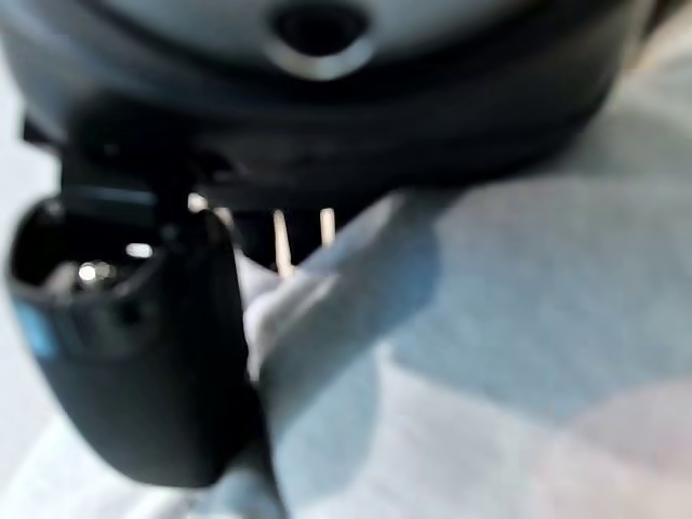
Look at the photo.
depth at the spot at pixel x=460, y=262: 80 millimeters
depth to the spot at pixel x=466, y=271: 78 millimeters
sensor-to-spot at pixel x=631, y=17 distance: 49 millimeters
